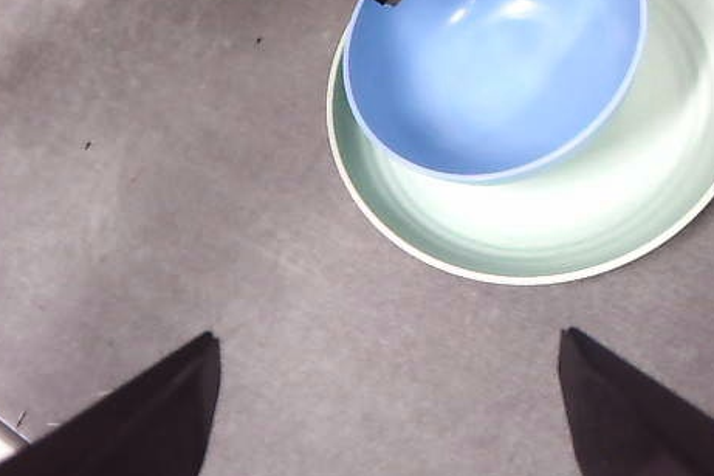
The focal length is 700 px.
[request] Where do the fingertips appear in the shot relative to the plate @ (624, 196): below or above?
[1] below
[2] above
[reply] [1] below
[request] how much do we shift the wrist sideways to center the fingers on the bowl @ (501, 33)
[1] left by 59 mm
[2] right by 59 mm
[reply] [2] right by 59 mm
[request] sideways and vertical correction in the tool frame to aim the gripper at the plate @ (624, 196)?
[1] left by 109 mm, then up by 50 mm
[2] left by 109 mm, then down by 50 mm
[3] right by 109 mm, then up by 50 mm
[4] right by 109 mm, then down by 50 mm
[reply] [4] right by 109 mm, then down by 50 mm
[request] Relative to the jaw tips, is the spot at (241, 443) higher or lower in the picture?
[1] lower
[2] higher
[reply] [1] lower
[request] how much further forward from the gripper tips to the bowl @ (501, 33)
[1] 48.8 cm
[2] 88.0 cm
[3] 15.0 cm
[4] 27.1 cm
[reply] [4] 27.1 cm
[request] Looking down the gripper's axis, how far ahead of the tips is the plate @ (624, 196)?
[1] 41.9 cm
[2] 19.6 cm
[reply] [2] 19.6 cm
